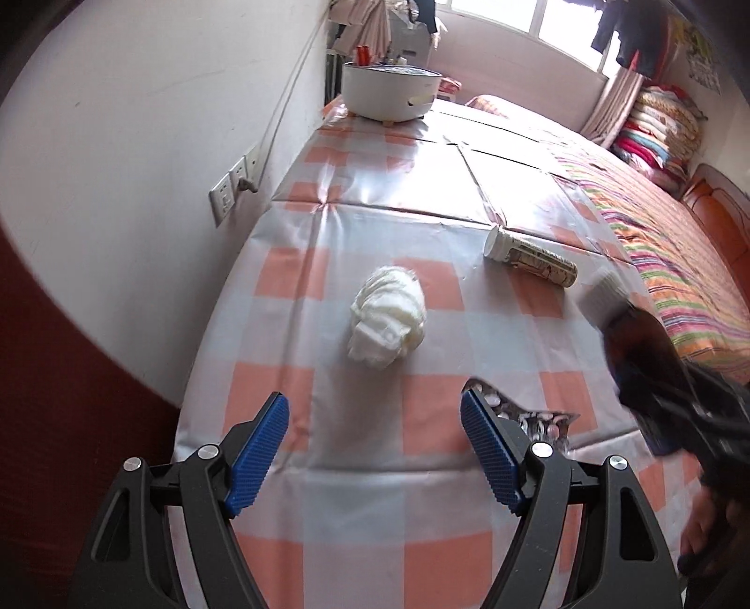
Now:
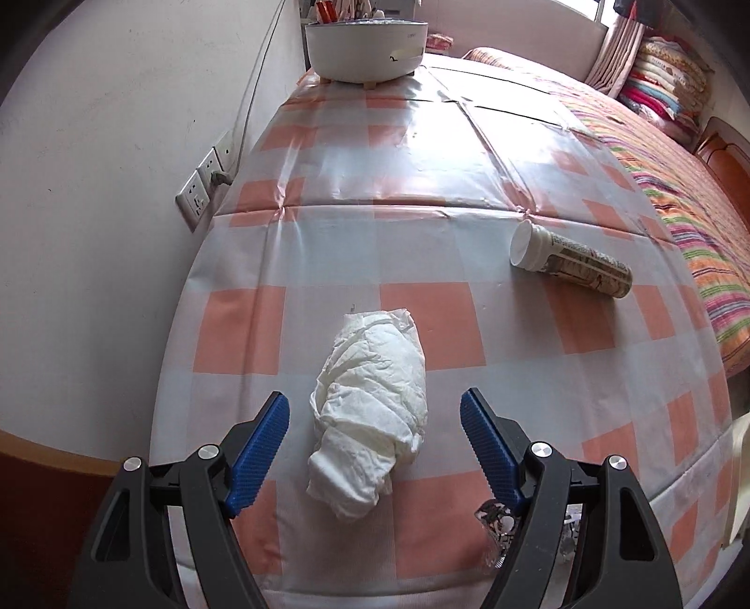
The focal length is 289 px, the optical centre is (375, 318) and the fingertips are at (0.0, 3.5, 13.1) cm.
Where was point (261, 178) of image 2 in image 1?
[308, 181]
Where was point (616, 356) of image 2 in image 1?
[565, 324]
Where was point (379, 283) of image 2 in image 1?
[394, 256]
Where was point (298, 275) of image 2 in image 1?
[338, 244]
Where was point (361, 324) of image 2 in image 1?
[385, 269]
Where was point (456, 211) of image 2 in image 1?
[448, 221]
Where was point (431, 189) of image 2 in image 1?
[431, 205]
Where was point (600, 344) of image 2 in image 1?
[551, 314]
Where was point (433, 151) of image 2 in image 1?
[435, 180]
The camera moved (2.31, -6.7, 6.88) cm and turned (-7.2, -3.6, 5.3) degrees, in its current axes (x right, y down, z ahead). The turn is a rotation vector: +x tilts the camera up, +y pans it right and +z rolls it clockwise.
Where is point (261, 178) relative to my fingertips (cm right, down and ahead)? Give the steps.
In image 1: (308, 181)
Lens distortion: too large to triangulate
Estimated depth ≈ 22.1 cm
Right of the camera ≈ -10.1 cm
Down from the camera ≈ -12.5 cm
From the fingertips = (right, down, depth) − fingertips = (-10.1, -12.5, 22.1) − (0.0, 3.5, 13.1) = (-10.1, -16.0, 9.0) cm
Between the fingers? no
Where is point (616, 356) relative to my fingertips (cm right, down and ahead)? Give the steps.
In image 1: (565, 324)
Lens distortion: too large to triangulate
Estimated depth ≈ 15.0 cm
Right of the camera ≈ 17.2 cm
Down from the camera ≈ 2.7 cm
From the fingertips = (right, down, depth) − fingertips = (17.2, 2.7, 15.0) − (0.0, 3.5, 13.1) = (17.2, -0.8, 1.9) cm
Between the fingers? no
